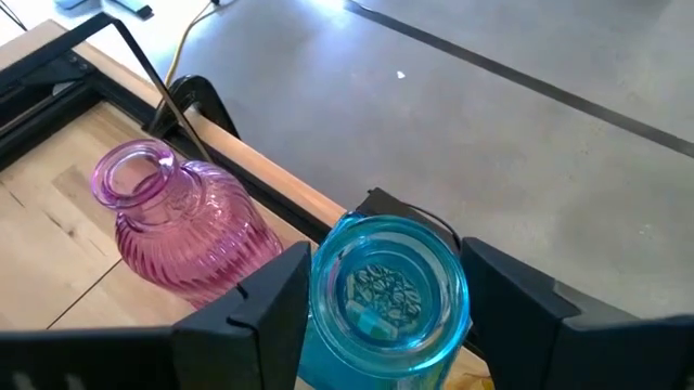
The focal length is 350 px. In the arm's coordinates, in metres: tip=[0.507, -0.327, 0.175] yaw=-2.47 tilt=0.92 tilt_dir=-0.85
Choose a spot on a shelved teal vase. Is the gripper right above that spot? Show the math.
Shelved teal vase: at (385, 293)
Going straight down, the gripper lands at: (388, 254)
Error right in the image ≈ -0.002 m
Error up in the image ≈ -0.012 m
Image right, in the arm's axes = (cos(yaw), sin(yaw)) = (cos(-2.47), sin(-2.47)) = (-0.783, -0.622)
Image up, in the arm's axes = (-sin(yaw), cos(yaw)) = (0.622, -0.783)
Move = error right * image right + error up * image up = -0.002 * (-0.783, -0.622) + (-0.012) * (0.622, -0.783) = (-0.006, 0.011) m
Goal = tip + move = (0.507, -0.327) + (-0.006, 0.011) = (0.501, -0.316) m
Length of the move = sqrt((-0.006)^2 + 0.011^2) = 0.013 m
Lined up (within 0.02 m)? 0.013 < 0.02, so yes
